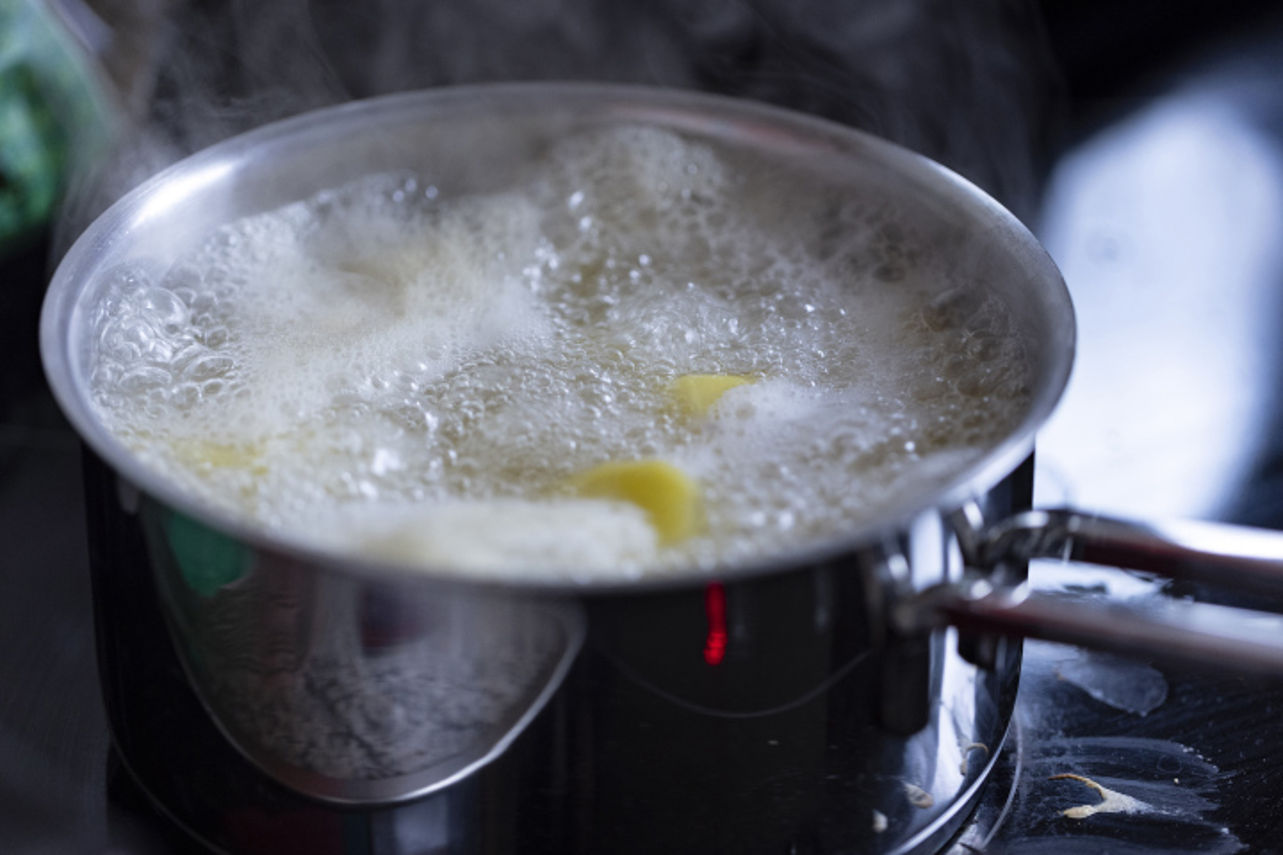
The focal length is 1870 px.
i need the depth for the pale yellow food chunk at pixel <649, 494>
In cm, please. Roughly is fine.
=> 32
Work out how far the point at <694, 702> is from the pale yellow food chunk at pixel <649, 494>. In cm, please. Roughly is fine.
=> 4
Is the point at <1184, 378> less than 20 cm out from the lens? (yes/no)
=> No.
